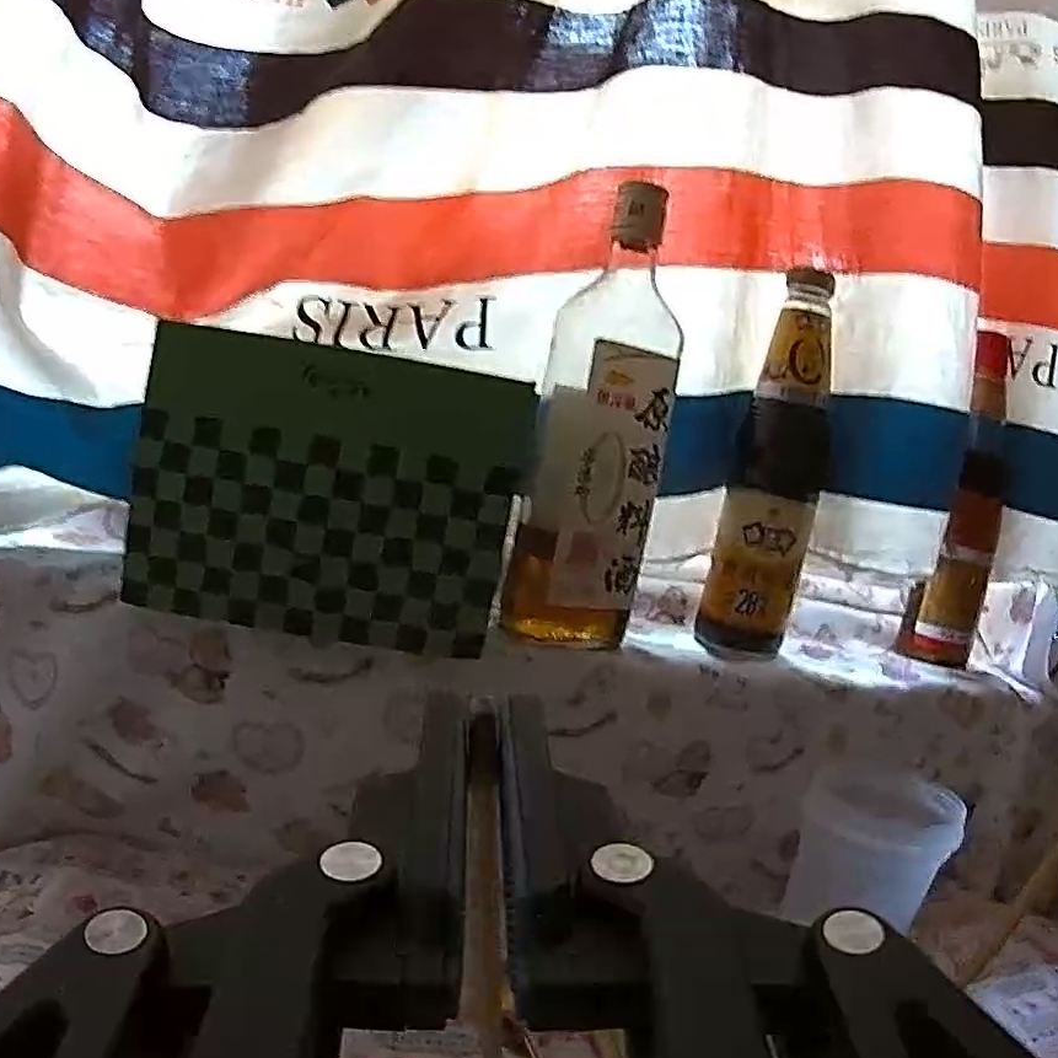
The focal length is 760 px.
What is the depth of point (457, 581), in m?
0.343
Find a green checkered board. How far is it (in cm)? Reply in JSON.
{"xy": [307, 533], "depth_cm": 32.9}
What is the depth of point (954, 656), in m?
0.467
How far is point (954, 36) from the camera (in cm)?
34.9
